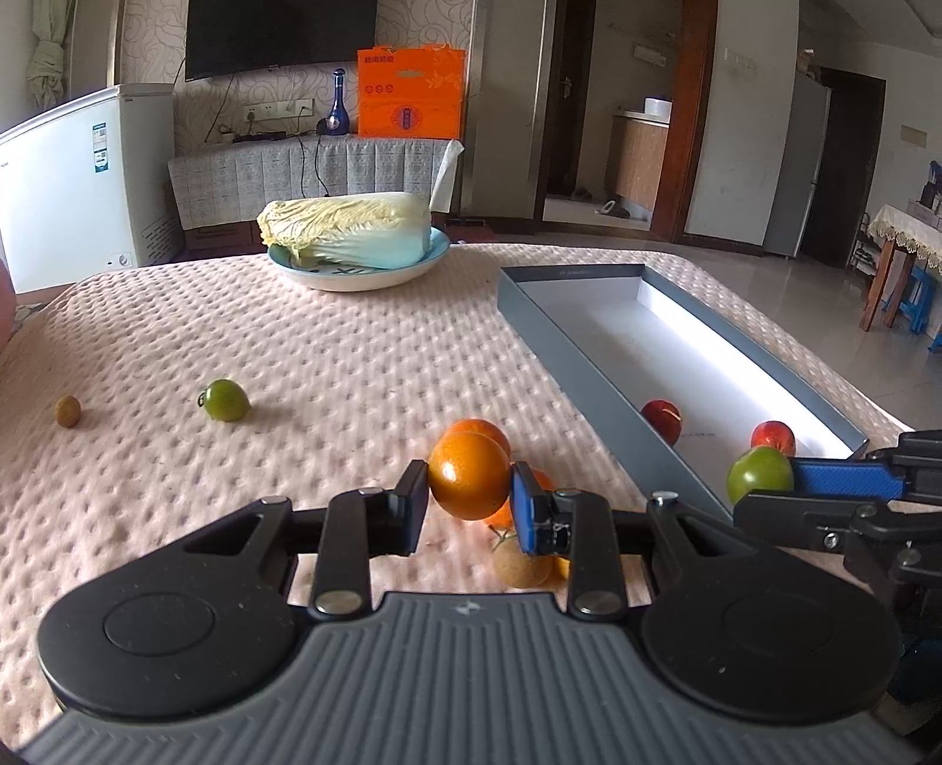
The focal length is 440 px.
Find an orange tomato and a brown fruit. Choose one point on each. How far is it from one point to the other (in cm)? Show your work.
Orange tomato: pixel (469, 468), depth ≈ 14.4 cm
Brown fruit: pixel (518, 569), depth ≈ 17.3 cm
Gap across the image ≈ 5.6 cm
Depth gap = 17.3 - 14.4 = 2.9 cm
Distance = √(gap across the image² + depth gap²) = √(5.6² + 2.9²) = 6.3 cm
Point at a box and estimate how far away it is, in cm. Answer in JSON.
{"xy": [410, 89], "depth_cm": 140.6}
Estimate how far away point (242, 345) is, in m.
0.33
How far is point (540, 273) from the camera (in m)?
0.41
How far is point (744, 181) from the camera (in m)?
2.29
